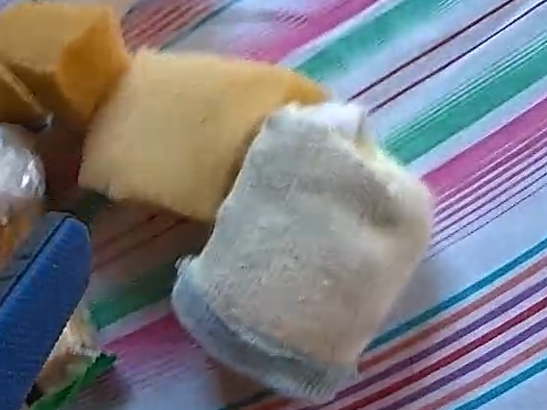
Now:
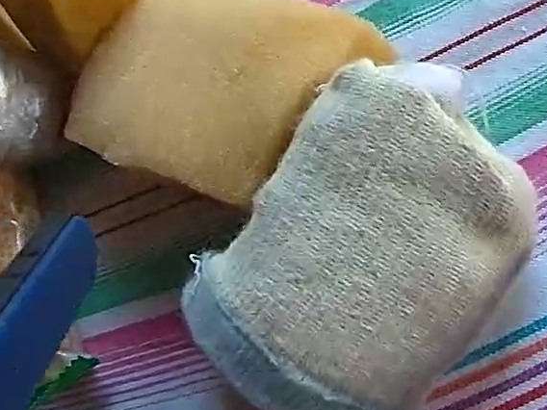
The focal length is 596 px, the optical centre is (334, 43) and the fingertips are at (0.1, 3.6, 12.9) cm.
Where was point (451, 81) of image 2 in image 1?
[352, 114]
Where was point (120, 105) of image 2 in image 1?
[116, 155]
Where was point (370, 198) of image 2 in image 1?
[291, 204]
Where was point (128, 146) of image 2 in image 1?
[124, 185]
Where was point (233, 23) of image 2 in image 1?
[196, 84]
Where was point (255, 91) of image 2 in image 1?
[215, 135]
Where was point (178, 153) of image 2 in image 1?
[162, 186]
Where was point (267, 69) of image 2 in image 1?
[223, 117]
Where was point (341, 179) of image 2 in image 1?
[271, 192]
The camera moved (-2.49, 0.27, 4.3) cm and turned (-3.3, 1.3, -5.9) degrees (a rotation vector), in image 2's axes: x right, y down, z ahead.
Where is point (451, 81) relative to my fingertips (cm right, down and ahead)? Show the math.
Same point in image 1: (352, 114)
Lens distortion: small
With the camera's turn undone = (352, 114) rotated by (3.3, -1.3, 5.9) degrees = (333, 80)
Shift in x = 333 - 451 = -118 px
Pixels from centre = 333 - 334 = -1 px
Depth = (focal length × move right - pixels from centre × move ahead) / shift = (596 × (-2.49) - (-1) × 4.3) / (-118) = (-1484.04 - (-4.3)) / (-118) = -1479.74 / (-118) = 12.5 cm
Right of the camera = (x - centre x) × depth / focal length = (451 - 334) × 12.5 / 596 = 2.5 cm
Down from the camera = (y - centre y) × depth / focal length = (81 - 43) × 12.5 / 596 = 0.8 cm
From the fingertips = (right, down, depth) - fingertips = (2.5, 0.8, 12.5) - (0.1, 3.6, 12.9) = (2.4, -2.8, -0.4) cm
Between the fingers? no
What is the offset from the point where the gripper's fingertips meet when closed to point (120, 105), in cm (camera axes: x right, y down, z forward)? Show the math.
Same point in image 1: (116, 155)
Lens distortion: too large to triangulate
Depth by eye ≈ 14.5 cm
Right of the camera ≈ -5.5 cm
Down from the camera ≈ 1.6 cm
From the fingertips = (right, down, depth) - fingertips = (-5.5, 1.6, 14.5) - (0.1, 3.6, 12.9) = (-5.6, -2.0, 1.6) cm
Between the fingers? no
